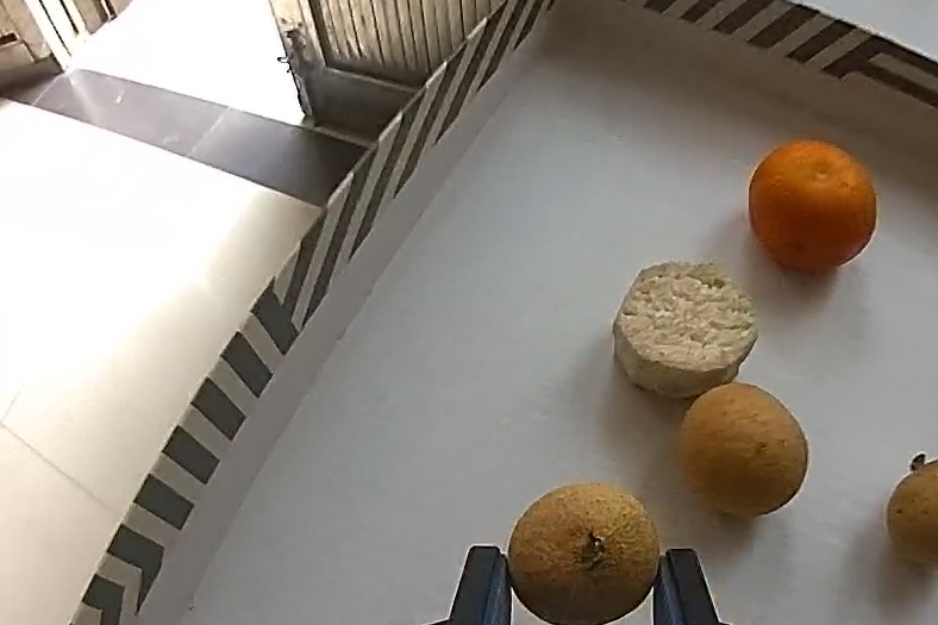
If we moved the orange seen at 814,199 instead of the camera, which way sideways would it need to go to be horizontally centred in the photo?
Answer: left
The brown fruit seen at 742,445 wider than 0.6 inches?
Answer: yes
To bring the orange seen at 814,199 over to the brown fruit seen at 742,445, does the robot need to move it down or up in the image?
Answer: down
